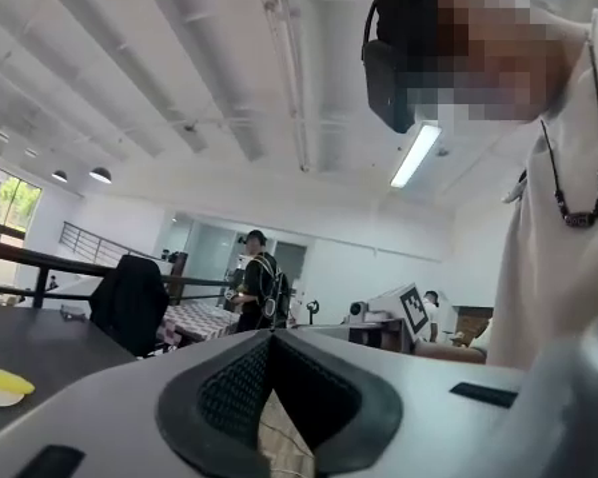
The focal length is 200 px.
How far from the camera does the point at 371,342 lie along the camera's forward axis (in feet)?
0.802

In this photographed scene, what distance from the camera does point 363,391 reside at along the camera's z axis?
0.055 meters

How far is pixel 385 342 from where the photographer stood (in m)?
0.251

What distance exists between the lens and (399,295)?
26.7cm

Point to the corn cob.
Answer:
(11, 382)

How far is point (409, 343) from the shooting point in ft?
0.801

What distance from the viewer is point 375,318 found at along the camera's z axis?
0.938 feet
